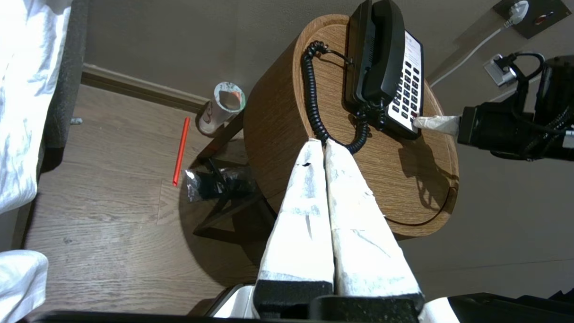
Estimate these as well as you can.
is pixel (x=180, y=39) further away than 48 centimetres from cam Yes.
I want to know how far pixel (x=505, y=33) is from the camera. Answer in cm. 72.7
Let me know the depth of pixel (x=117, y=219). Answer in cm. 76.7
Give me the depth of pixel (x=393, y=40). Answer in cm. 46.1
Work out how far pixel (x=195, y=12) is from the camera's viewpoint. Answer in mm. 657
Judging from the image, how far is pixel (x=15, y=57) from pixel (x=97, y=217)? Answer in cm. 57.2
